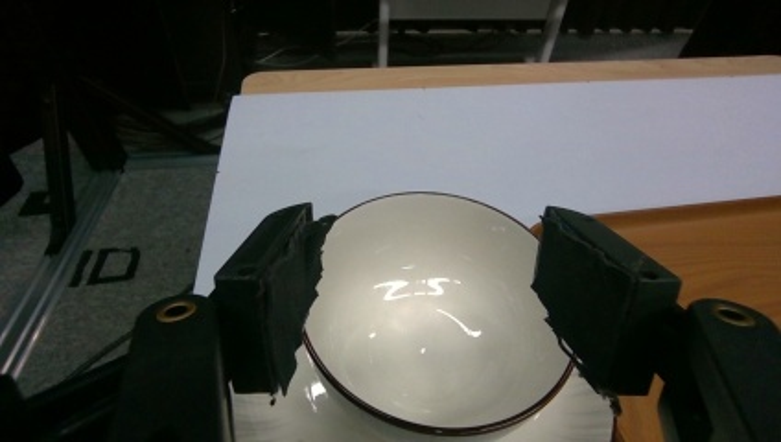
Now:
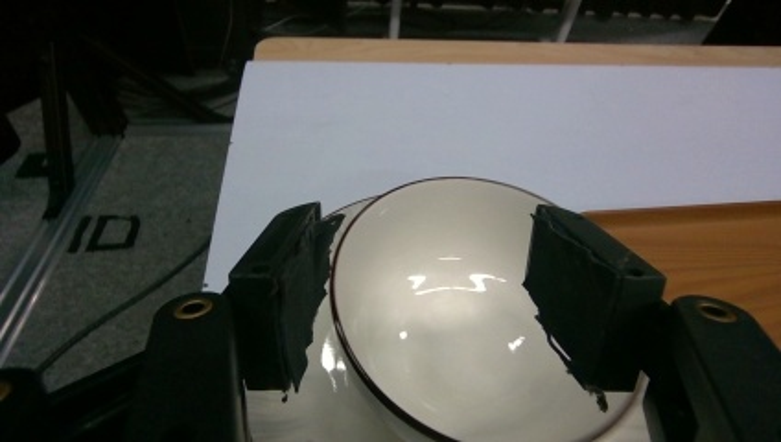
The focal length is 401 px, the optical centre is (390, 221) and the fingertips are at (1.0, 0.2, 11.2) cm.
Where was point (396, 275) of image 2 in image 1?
[370, 282]
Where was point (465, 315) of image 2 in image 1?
[435, 321]
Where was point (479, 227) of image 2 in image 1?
[446, 238]
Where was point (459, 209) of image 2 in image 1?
[425, 222]
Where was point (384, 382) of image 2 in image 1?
[357, 386]
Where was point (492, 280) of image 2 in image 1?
[459, 286]
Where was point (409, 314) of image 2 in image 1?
[383, 320]
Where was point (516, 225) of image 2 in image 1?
[480, 237]
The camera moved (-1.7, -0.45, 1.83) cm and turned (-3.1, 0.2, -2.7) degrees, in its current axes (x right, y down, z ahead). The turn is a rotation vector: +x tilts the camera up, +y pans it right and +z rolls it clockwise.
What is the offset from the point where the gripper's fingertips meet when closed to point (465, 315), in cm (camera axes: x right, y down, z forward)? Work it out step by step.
Match in image 1: (435, 321)
Lens distortion: small
Without the rotation = (435, 321) rotated by (3.1, -0.2, 2.7) degrees = (429, 300)
Parallax in x = 429 - 465 = -36 px
Pixels from centre = 429 - 390 = 39 px
Depth = (focal length * move right - pixels from centre * move ahead) / parallax = (401 * (-1.7) - 39 * 1.83) / (-36) = (-681.7 - 71.37) / (-36) = -753.07 / (-36) = 20.9 cm
Right of the camera = (x - centre x) * depth / focal length = (465 - 390) * 20.9 / 401 = 3.9 cm
Down from the camera = (y - centre y) * depth / focal length = (315 - 221) * 20.9 / 401 = 4.9 cm
Offset = (right, down, depth) - fingertips = (3.9, 4.9, 20.9) - (1.0, 0.2, 11.2) = (2.9, 4.7, 9.7) cm
Would the fingertips close on that exact spot? no
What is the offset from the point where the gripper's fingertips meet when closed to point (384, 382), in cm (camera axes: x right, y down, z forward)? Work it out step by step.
Match in image 1: (357, 386)
Lens distortion: small
Without the rotation = (357, 386) rotated by (3.1, -0.2, 2.7) degrees = (349, 359)
Parallax in x = 349 - 384 = -35 px
Pixels from centre = 349 - 390 = -41 px
Depth = (focal length * move right - pixels from centre * move ahead) / parallax = (401 * (-1.7) - (-41) * 1.83) / (-35) = (-681.7 - (-75.03)) / (-35) = -606.67 / (-35) = 17.3 cm
Right of the camera = (x - centre x) * depth / focal length = (384 - 390) * 17.3 / 401 = -0.3 cm
Down from the camera = (y - centre y) * depth / focal length = (382 - 221) * 17.3 / 401 = 6.9 cm
Offset = (right, down, depth) - fingertips = (-0.3, 6.9, 17.3) - (1.0, 0.2, 11.2) = (-1.3, 6.7, 6.1) cm
Would the fingertips close on that exact spot? no
